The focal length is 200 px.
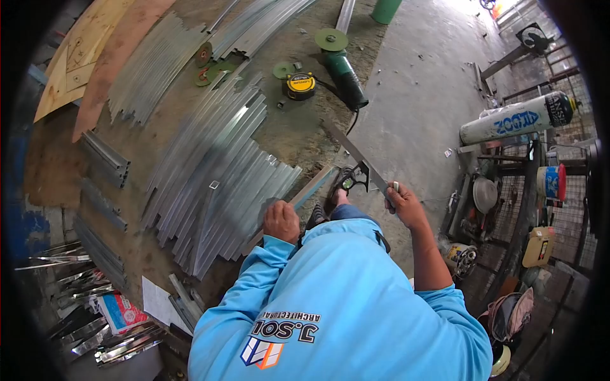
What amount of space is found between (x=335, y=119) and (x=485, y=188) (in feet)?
4.424

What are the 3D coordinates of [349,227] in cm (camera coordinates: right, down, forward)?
(13.0, 11.0, 55.1)

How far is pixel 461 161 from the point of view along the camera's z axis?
129.1 cm

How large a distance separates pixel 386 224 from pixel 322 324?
1293 mm

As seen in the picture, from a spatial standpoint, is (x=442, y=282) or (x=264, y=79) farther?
(x=264, y=79)

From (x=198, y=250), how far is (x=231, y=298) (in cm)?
26.2

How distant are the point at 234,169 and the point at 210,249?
0.256 metres

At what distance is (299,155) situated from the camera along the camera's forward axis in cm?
55.9

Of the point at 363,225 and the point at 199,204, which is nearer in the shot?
the point at 199,204

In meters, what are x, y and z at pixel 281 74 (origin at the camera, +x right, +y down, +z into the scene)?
(-0.076, -0.372, 0.552)

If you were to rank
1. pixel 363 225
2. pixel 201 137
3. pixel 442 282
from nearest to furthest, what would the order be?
pixel 442 282 → pixel 201 137 → pixel 363 225

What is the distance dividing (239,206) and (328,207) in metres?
0.799

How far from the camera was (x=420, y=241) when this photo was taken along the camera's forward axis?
384 millimetres

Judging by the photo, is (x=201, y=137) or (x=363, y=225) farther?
(x=363, y=225)

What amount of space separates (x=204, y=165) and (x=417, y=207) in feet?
1.887

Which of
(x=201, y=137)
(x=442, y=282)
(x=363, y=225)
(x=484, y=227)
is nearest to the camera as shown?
(x=442, y=282)

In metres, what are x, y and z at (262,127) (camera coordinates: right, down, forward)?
(-0.124, -0.184, 0.551)

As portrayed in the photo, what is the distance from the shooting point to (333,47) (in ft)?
1.538

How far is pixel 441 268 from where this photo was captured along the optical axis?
34.0 centimetres

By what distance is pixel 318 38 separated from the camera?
46.1 centimetres

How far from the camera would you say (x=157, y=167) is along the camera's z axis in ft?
1.707

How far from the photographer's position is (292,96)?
0.529 meters

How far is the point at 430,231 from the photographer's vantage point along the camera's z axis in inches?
14.98
